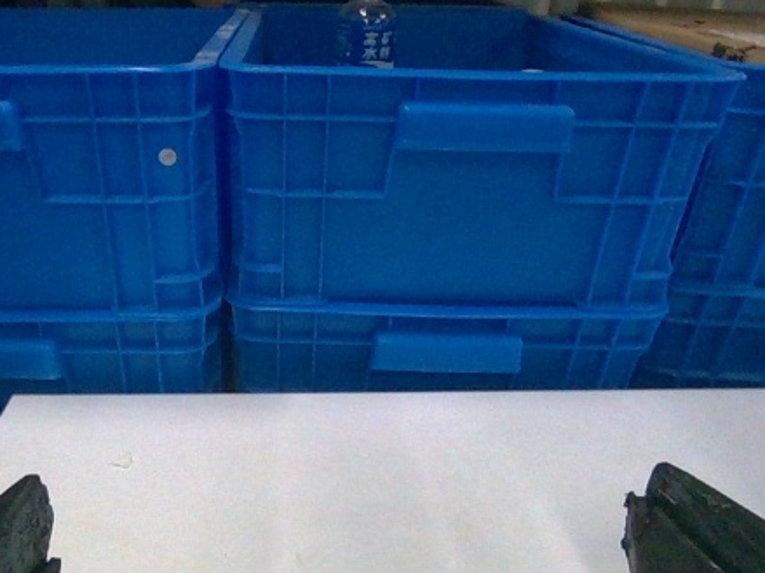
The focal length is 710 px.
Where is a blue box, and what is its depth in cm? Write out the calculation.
Position in the image: (291, 349)
Edges: (233, 346), (641, 353)
Size in pixels = sqrt((641 - 233)^2 + (353 - 346)^2) = 408 px
Actual size ≈ 30.2 cm
Depth = focal length * actual size / size in pixels = 710 * 30.2 / 408 = 52.6 cm
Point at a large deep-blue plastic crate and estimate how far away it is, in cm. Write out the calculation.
Position in the image: (516, 166)
Edges: (231, 152), (699, 160)
Size in pixels = sqrt((699 - 231)^2 + (160 - 152)^2) = 468 px
Actual size ≈ 30.2 cm
Depth = focal length * actual size / size in pixels = 710 * 30.2 / 468 = 45.8 cm
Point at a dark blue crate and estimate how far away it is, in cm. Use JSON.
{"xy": [725, 335], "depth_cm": 54.8}
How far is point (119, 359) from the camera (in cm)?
49.3
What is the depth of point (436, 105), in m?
0.42
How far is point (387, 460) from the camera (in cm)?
43.8
